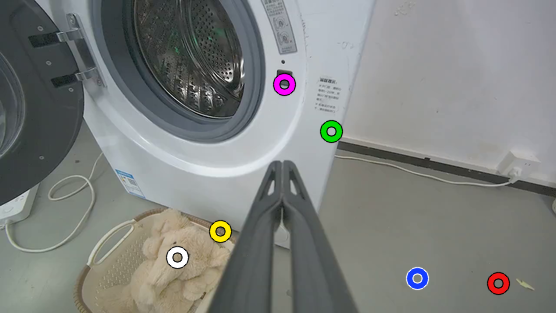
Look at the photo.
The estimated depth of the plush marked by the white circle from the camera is 42.1 centimeters.
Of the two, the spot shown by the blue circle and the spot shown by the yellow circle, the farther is the spot shown by the blue circle.
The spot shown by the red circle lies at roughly 54.1 centimeters from the camera.
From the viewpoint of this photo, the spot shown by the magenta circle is 32.2 centimeters away.
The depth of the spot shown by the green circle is 32.0 centimeters.
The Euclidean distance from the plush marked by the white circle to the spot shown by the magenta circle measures 38.6 centimeters.
